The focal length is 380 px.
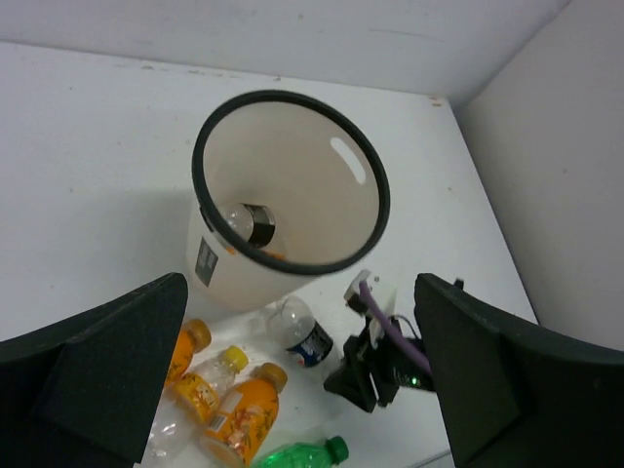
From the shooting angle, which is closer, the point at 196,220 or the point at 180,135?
the point at 196,220

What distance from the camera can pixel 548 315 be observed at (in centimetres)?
78.4

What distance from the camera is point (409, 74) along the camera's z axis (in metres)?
0.810

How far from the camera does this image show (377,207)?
387 millimetres

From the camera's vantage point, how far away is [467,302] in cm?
10.7

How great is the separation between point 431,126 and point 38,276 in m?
0.776

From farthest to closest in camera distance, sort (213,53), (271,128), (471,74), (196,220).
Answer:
(471,74) → (213,53) → (271,128) → (196,220)

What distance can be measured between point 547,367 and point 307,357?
0.442 metres

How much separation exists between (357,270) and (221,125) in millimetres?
355

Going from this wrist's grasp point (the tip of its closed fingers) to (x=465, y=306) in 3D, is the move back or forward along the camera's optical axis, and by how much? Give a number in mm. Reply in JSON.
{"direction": "back", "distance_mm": 46}

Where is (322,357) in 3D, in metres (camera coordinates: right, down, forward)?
(0.010, 0.153, 0.493)

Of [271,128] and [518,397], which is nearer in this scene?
[518,397]

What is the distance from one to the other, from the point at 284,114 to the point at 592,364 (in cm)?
38.6

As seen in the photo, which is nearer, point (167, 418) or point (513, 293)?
point (167, 418)

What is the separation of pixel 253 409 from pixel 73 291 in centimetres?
25.9

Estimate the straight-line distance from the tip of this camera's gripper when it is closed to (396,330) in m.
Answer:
0.297

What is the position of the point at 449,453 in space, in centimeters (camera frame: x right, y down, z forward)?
(20.6, 32.7, 57.4)

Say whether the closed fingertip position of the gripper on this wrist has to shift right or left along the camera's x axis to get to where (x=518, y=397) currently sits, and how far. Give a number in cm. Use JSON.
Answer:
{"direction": "right", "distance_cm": 4.6}

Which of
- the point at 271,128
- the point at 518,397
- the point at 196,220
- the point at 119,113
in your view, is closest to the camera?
the point at 518,397

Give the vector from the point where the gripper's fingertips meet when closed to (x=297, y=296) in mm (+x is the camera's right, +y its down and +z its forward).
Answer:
(-19, 70, 421)

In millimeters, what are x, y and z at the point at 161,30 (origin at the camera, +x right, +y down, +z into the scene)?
(-237, -322, 583)

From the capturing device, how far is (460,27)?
0.718m

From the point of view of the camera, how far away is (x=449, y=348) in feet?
0.366

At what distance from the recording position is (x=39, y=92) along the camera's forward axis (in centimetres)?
53.2

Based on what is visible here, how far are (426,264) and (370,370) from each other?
1.049 ft

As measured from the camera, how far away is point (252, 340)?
51.9 centimetres

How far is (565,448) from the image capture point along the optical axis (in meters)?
0.064
